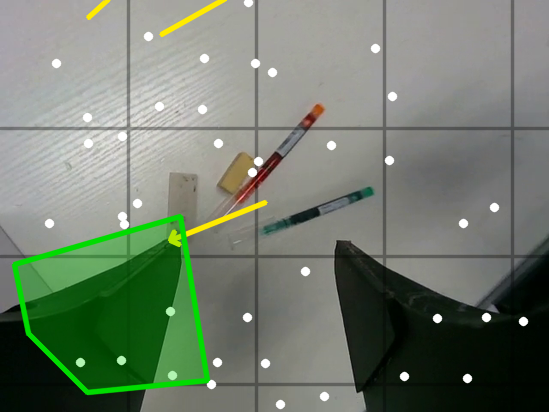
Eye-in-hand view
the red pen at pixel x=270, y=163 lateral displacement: right by 0.7cm
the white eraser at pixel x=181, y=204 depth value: 27.2cm
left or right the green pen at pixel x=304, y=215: right
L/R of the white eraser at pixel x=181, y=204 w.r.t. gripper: left
